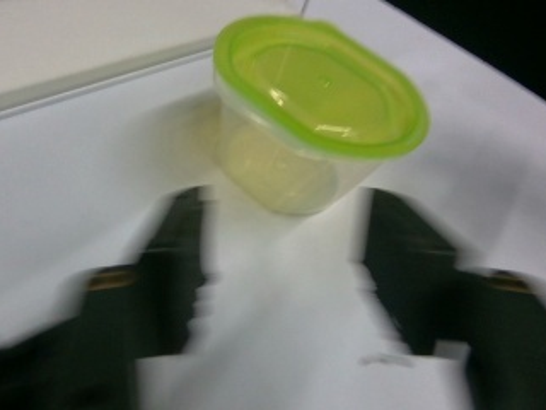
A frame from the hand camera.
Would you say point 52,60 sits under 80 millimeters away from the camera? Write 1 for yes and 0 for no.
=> 0
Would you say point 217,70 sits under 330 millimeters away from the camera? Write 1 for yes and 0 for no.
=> 1
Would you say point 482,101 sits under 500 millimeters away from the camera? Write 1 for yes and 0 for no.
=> 1
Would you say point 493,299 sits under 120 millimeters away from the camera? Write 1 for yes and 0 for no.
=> 1
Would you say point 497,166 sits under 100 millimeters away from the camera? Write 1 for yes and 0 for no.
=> 0
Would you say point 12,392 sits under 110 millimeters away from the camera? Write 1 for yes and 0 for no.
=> 1
